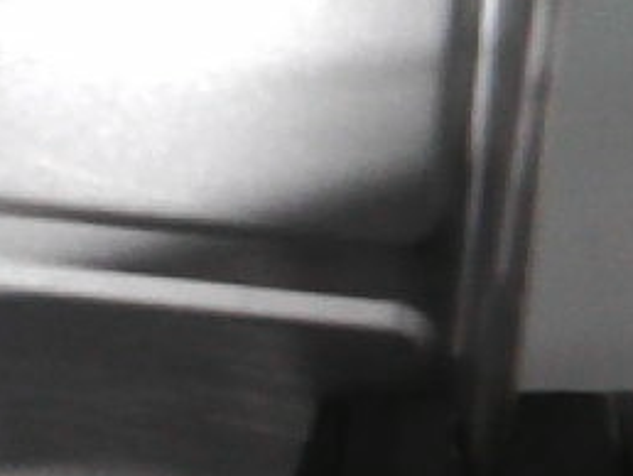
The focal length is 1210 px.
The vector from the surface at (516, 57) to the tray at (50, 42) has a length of 0.047 meters.
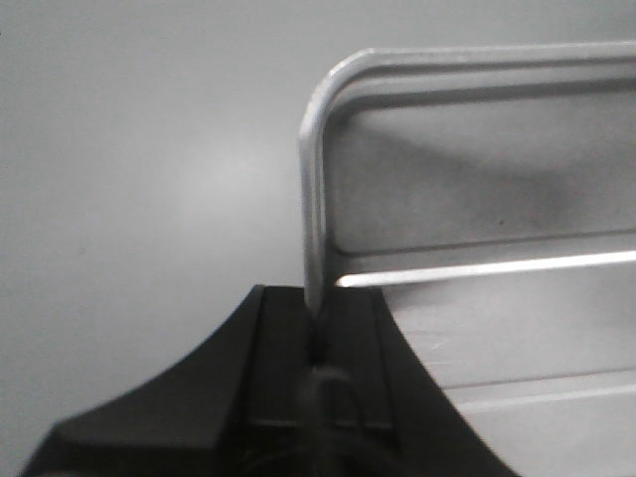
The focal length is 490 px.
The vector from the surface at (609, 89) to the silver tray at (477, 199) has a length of 0.054 meters.
